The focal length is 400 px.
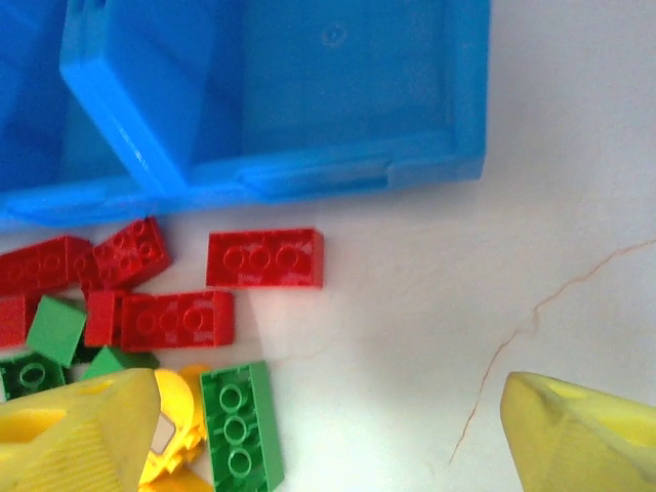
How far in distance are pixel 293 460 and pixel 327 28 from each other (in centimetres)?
26.0

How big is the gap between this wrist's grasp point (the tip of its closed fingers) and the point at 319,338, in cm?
13.3

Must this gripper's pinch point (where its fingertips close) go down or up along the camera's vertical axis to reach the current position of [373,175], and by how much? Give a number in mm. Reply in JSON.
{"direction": "up", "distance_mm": 67}

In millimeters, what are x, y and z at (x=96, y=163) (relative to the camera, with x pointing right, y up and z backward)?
(-167, 60, -292)

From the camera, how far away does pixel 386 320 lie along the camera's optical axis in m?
0.217

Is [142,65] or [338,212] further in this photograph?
[338,212]

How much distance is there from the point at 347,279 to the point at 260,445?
0.099m

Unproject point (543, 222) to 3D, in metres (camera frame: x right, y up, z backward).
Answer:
(0.111, 0.012, -0.203)

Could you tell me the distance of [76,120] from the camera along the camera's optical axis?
1.002 feet

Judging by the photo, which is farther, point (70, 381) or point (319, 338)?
point (70, 381)

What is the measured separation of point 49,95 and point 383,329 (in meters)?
0.297

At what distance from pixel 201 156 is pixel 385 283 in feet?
0.394

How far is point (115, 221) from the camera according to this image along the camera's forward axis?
0.281m

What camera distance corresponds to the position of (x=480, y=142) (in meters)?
0.159

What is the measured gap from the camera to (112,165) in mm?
287

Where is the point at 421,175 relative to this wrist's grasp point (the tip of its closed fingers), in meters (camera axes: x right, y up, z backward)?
(0.043, 0.066, -0.091)

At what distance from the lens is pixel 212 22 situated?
0.778 ft

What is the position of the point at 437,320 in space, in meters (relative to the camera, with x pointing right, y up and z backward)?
(0.058, -0.039, -0.210)

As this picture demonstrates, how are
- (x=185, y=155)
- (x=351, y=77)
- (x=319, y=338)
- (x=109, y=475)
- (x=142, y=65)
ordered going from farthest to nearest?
(x=351, y=77)
(x=319, y=338)
(x=185, y=155)
(x=142, y=65)
(x=109, y=475)

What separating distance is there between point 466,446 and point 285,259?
0.130 meters

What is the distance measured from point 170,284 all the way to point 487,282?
0.626 feet

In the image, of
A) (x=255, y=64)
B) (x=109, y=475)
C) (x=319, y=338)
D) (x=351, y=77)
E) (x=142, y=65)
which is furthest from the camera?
(x=255, y=64)

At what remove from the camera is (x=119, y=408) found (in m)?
0.078

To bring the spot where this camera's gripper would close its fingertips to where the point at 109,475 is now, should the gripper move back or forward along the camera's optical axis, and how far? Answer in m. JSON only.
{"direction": "back", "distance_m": 0.019}

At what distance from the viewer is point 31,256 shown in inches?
10.71

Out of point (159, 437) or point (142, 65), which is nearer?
point (142, 65)

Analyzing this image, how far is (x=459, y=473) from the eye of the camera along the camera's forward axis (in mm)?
194
